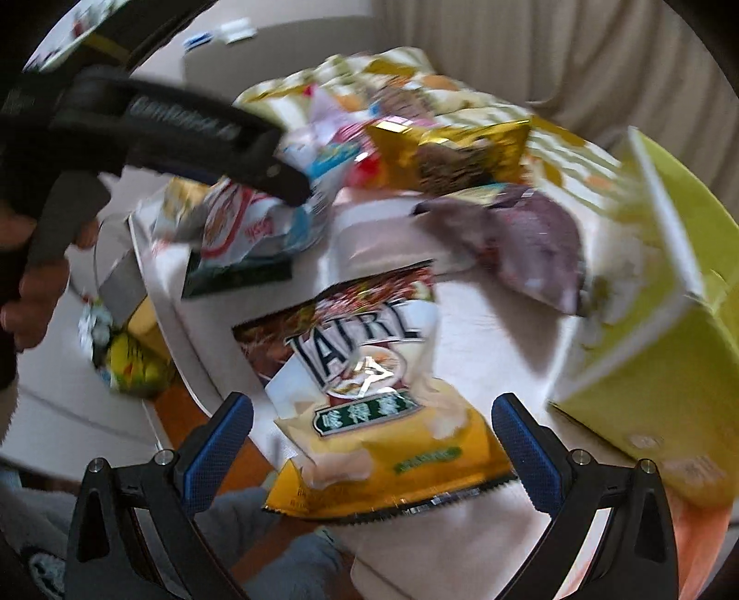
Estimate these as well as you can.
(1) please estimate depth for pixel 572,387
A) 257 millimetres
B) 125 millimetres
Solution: B)
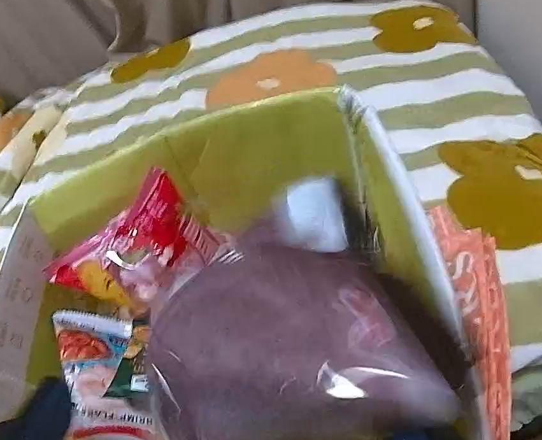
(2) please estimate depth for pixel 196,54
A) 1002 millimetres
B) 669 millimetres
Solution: A)
